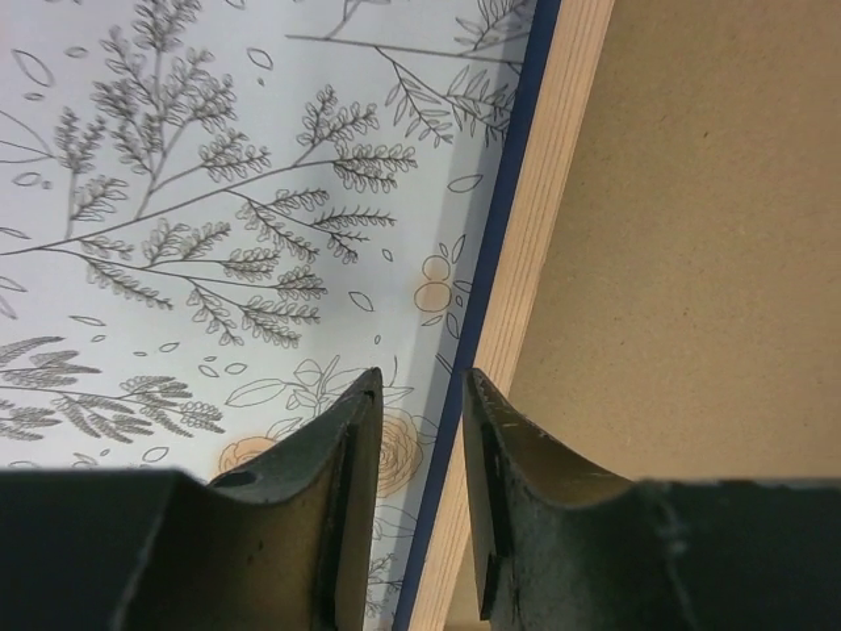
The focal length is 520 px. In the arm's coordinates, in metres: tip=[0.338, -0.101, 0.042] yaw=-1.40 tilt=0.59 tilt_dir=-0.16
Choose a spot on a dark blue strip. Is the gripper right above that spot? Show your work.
Dark blue strip: at (486, 255)
Spot straight below the gripper: (402, 345)
Gap right in the image ≈ 0.027 m
Gap up in the image ≈ 0.032 m
Image right, in the arm's axes = (cos(yaw), sin(yaw)) = (cos(-1.40), sin(-1.40)) = (0.170, -0.985)
Image up, in the arm's axes = (-sin(yaw), cos(yaw)) = (0.985, 0.170)
Move = gap right × image right + gap up × image up = 0.027 × (0.170, -0.985) + 0.032 × (0.985, 0.170) = (0.036, -0.021) m
Goal = tip + move = (0.338, -0.101) + (0.036, -0.021) = (0.374, -0.122) m
Length of the move = √(0.036² + (-0.021)²) = 0.042 m
Lined up (within 0.02 m)? 0.042 ≥ 0.02, so no
